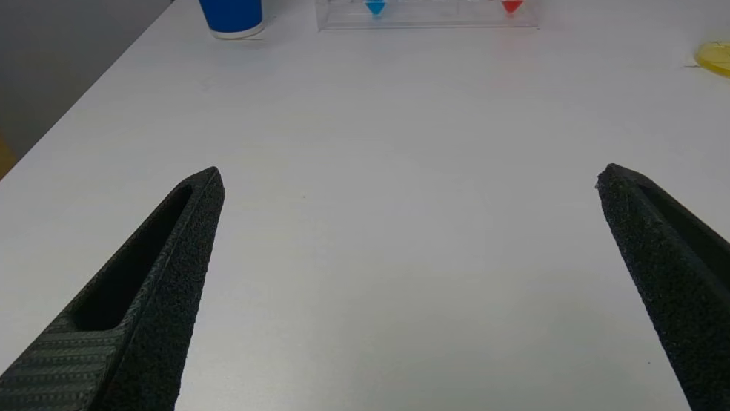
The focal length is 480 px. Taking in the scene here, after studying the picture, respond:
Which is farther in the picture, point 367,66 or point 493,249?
point 367,66

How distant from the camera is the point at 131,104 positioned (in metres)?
0.417

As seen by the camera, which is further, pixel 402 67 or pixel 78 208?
pixel 402 67

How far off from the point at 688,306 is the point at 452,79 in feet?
1.203

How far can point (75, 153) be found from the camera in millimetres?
366

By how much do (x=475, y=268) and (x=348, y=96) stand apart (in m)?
0.206

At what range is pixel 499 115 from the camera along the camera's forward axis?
377 millimetres

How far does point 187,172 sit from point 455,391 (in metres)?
0.234

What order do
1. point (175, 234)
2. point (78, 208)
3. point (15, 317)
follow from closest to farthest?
point (175, 234)
point (15, 317)
point (78, 208)

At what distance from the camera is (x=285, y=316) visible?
25.0 cm

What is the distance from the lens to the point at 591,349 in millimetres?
227

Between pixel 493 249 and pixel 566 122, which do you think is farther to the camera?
pixel 566 122

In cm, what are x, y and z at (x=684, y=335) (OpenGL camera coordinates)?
(5.8, -2.4, -8.5)

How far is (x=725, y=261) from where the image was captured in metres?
0.083

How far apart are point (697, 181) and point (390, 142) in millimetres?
210

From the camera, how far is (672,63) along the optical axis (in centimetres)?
43.0

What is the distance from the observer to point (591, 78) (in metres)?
0.415

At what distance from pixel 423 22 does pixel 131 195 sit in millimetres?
346

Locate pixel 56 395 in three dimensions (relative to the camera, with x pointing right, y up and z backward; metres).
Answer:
(-0.041, -0.025, -0.065)

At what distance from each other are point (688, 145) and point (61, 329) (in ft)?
1.284

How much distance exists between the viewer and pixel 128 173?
34.6 centimetres

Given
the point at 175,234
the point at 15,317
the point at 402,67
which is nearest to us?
the point at 175,234

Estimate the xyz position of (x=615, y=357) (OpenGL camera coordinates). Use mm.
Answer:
(118, -72, -222)
